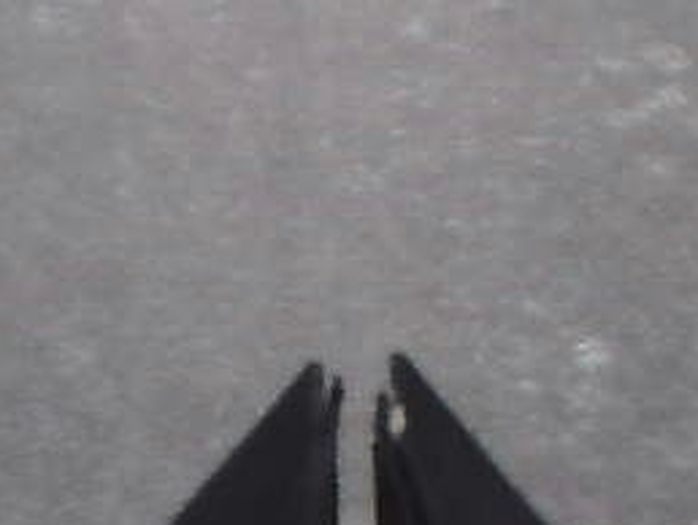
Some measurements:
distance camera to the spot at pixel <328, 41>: 15.9 inches
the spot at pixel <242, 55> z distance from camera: 15.5 inches
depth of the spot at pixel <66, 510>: 10.1 inches
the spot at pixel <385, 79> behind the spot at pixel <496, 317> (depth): 3.2 inches
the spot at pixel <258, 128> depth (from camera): 14.3 inches
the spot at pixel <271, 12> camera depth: 16.4 inches
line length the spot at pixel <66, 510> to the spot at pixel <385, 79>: 7.2 inches
